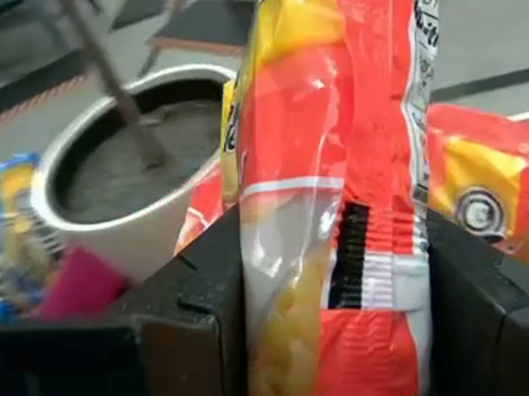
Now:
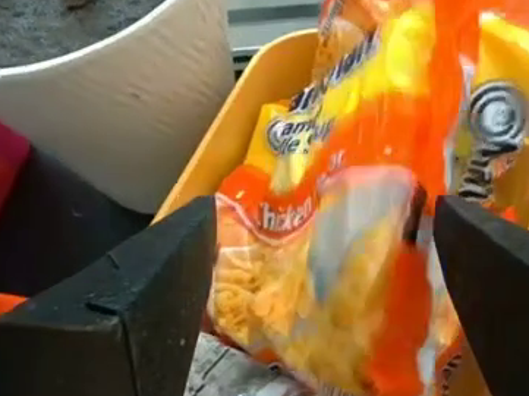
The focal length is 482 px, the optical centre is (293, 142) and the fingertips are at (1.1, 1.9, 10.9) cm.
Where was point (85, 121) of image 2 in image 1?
[162, 254]
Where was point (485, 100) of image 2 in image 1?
[467, 202]
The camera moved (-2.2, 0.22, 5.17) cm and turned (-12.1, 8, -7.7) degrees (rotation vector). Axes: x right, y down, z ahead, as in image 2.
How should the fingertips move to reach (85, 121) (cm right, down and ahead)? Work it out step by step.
Same point in image 1: (162, 254)
Lens distortion: small
With the camera's turn undone = (162, 254) rotated by (12.1, -8, 7.7) degrees = (83, 130)
Shift in y = 130 − 121 = 9 px, too small to triangulate
Depth ≈ 19.0 cm
Right of the camera = (x − centre x) × depth ÷ focal length = (85 − 293) × 19.0 ÷ 482 = -8.2 cm
Down from the camera = (y − centre y) × depth ÷ focal length = (121 − 142) × 19.0 ÷ 482 = -0.8 cm
From the fingertips = (right, down, depth) − fingertips = (-8.2, -0.8, 19.0) − (1.1, 1.9, 10.9) = (-9.3, -2.7, 8.1) cm
Between the fingers? no
